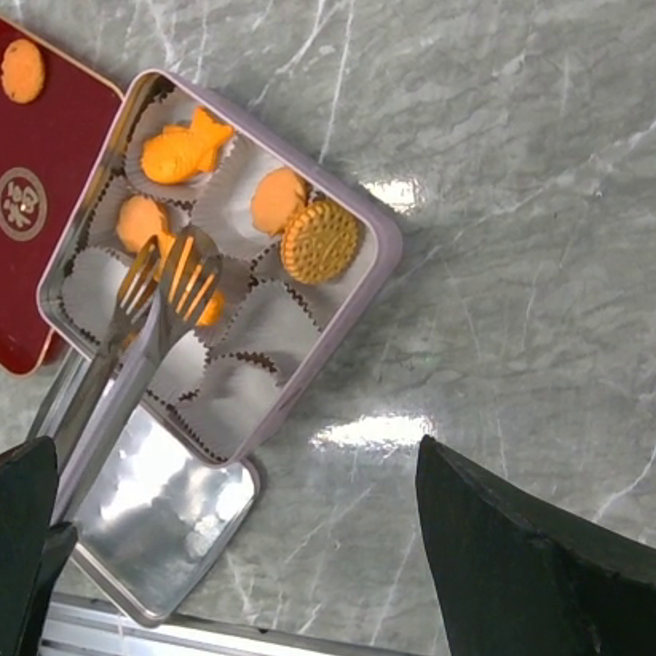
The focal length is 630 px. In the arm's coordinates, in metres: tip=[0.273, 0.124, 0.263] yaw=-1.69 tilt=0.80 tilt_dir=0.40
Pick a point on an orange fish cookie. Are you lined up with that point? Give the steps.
Orange fish cookie: pixel (184, 152)
Going straight down, the gripper lands at: (447, 332)
Error right in the image: about -0.164 m
Error up in the image: about 0.109 m
Image right, in the arm's axes = (cos(yaw), sin(yaw)) = (cos(-1.69), sin(-1.69)) = (-0.119, -0.993)
Image up, in the arm's axes = (-sin(yaw), cos(yaw)) = (0.993, -0.119)
Move = error right * image right + error up * image up = -0.164 * (-0.119, -0.993) + 0.109 * (0.993, -0.119) = (0.128, 0.150) m
Target = tip + move = (0.273, 0.124) + (0.128, 0.150) = (0.401, 0.274) m
Distance to move = sqrt(0.128^2 + 0.150^2) = 0.197 m
Lined up (within 0.02 m)? 0.197 >= 0.02, so no
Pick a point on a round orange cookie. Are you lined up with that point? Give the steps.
Round orange cookie: pixel (24, 61)
Going straight down, the gripper lands at: (447, 332)
Error right in the image: about -0.307 m
Error up in the image: about 0.184 m
Image right, in the arm's axes = (cos(yaw), sin(yaw)) = (cos(-1.69), sin(-1.69)) = (-0.119, -0.993)
Image up, in the arm's axes = (-sin(yaw), cos(yaw)) = (0.993, -0.119)
Move = error right * image right + error up * image up = -0.307 * (-0.119, -0.993) + 0.184 * (0.993, -0.119) = (0.219, 0.283) m
Target = tip + move = (0.273, 0.124) + (0.219, 0.283) = (0.492, 0.407) m
Distance to move = sqrt(0.219^2 + 0.283^2) = 0.358 m
Lined up (within 0.02 m)? 0.358 >= 0.02, so no
